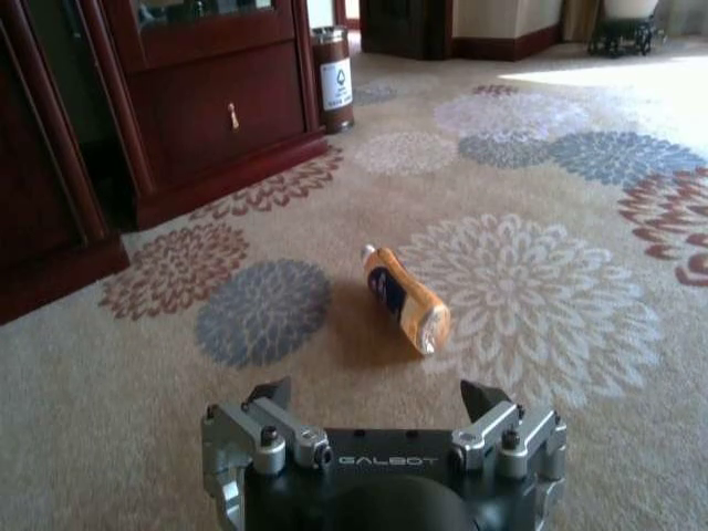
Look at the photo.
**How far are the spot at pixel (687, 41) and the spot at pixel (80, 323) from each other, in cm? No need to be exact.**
289 centimetres.

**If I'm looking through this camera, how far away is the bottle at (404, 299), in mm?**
534 millimetres.

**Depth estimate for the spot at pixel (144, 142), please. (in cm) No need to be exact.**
87 centimetres.

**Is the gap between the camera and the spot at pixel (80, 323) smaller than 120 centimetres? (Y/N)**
Y.

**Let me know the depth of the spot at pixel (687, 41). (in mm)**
2000 millimetres.

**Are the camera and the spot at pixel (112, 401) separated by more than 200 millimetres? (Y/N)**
Y.

